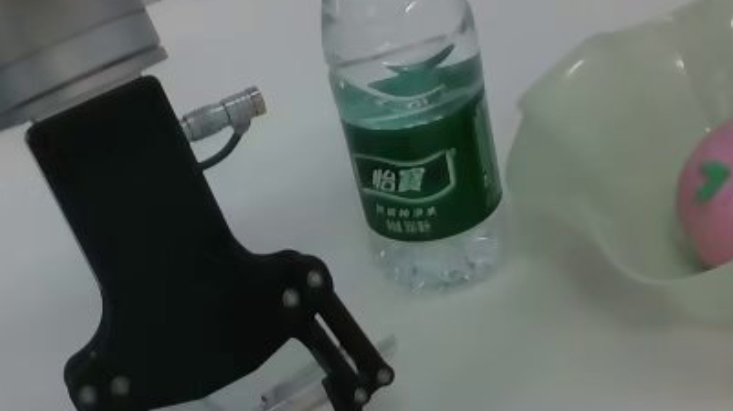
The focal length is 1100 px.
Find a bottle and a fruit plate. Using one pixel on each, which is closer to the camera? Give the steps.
Bottle: pixel (401, 42), depth ≈ 40.4 cm
Fruit plate: pixel (616, 119), depth ≈ 48.3 cm
Depths: 40.4 < 48.3
Closer to the camera: bottle
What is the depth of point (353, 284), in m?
0.48
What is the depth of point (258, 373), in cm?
45.2
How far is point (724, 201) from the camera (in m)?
0.40
